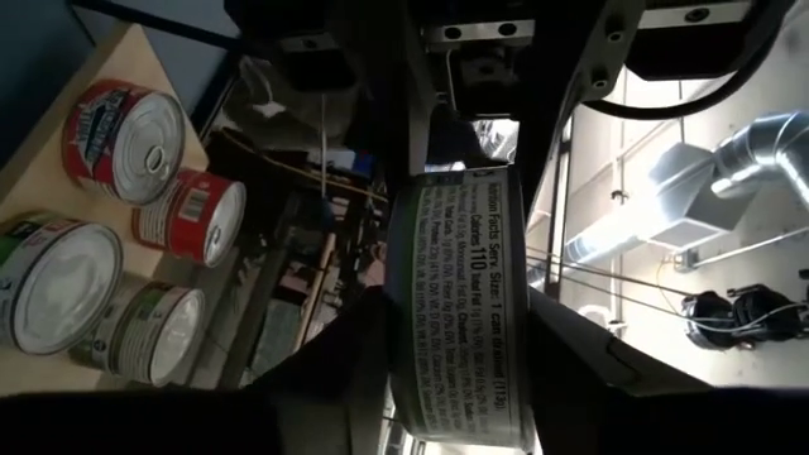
Input: To slide the tin located at (60,252) toward the centre of the photo, which side of it should you push on, right or left?
Output: left
Input: Would pulling the tin located at (60,252) to the right bring it closer to the centre of the photo?
Output: yes
